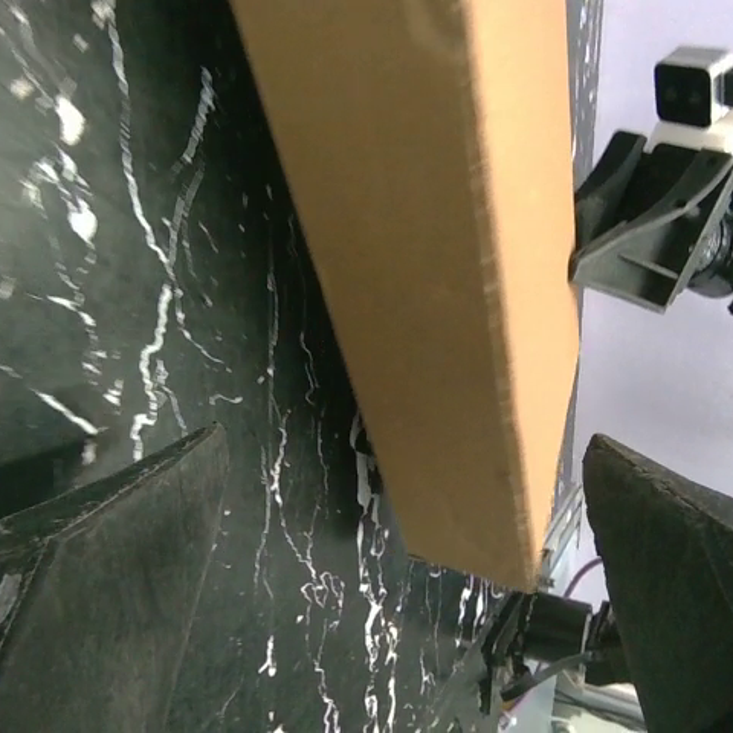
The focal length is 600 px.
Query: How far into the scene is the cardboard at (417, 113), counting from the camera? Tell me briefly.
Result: About 6 inches from the camera.
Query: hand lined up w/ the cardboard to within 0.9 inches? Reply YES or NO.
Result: NO
